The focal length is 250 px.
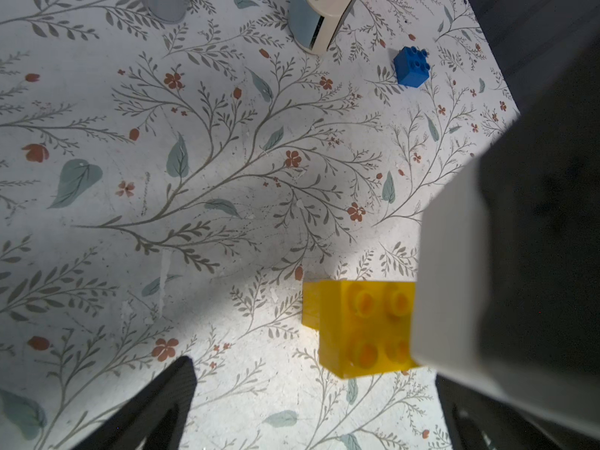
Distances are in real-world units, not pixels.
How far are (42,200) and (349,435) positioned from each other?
26.2 cm

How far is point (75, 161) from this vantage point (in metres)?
0.170

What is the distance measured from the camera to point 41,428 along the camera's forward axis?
143 millimetres

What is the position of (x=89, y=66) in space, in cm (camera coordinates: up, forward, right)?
(10.2, 18.2, -14.5)

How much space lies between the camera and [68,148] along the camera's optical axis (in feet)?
0.557

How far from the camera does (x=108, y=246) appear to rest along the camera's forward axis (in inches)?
6.60

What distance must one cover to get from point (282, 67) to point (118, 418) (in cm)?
25.5

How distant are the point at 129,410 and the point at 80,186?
0.152 meters

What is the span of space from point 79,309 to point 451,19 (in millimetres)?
529

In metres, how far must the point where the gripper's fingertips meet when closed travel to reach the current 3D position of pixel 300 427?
0.130

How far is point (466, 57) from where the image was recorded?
0.359m

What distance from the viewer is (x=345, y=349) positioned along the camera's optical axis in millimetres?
88

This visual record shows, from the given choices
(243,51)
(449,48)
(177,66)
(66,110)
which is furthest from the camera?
(449,48)

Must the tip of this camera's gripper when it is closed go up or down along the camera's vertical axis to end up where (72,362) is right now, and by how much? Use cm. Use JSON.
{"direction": "down", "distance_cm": 2.3}

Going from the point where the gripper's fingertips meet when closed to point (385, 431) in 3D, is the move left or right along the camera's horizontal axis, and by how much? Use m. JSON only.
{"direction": "right", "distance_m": 0.068}

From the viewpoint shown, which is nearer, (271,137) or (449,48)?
(271,137)

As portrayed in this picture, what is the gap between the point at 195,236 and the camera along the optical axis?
0.187 meters

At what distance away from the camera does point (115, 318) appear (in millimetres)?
162

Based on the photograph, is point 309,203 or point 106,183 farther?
point 309,203

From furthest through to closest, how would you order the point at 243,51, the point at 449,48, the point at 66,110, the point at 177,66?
the point at 449,48 → the point at 243,51 → the point at 177,66 → the point at 66,110

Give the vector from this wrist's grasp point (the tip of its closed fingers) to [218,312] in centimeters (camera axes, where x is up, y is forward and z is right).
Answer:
(-0.8, 8.8, -6.3)

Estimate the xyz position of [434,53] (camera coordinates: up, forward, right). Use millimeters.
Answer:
(218, 332, 183)

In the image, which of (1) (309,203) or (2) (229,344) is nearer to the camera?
(2) (229,344)

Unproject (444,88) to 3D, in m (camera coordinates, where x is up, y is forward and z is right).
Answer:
(0.171, 0.327, 0.194)

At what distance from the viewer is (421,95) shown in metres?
0.307

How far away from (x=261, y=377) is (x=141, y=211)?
5.41 inches

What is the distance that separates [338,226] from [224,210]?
0.328ft
